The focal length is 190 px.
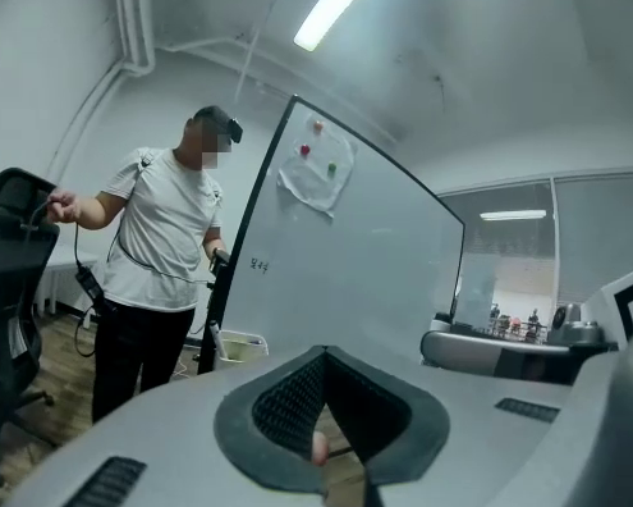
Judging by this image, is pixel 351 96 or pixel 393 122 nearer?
pixel 351 96

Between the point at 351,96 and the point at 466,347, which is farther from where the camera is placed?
the point at 351,96

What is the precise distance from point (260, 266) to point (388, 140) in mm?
3142

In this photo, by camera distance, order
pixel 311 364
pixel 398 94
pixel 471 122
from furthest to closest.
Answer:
pixel 398 94 > pixel 471 122 > pixel 311 364

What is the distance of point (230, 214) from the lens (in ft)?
6.747

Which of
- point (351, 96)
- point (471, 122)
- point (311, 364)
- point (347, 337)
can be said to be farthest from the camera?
point (351, 96)

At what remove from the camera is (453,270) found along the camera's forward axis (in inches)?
37.97

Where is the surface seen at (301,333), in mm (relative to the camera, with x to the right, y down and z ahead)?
(-47, 241, 557)

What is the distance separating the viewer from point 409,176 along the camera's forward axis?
2.518 feet

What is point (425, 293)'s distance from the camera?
0.834 meters

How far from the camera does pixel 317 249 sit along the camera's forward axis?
57.4 centimetres

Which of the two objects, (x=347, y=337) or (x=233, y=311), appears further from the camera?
(x=347, y=337)

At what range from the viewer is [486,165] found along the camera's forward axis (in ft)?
4.771

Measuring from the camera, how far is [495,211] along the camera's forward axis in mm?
1369

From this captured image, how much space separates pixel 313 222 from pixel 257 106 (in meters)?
2.466

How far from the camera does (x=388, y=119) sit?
2.404 meters

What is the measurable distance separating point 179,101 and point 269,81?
44.28 inches

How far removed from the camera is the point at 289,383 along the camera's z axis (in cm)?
7.2

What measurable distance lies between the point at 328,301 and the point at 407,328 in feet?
1.492

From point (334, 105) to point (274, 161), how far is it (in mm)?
2609

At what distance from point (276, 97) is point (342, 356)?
10.048ft

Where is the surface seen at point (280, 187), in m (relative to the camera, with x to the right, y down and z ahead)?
(-0.101, -0.184, 0.518)

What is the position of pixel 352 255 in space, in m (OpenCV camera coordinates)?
(0.119, 0.006, 0.632)
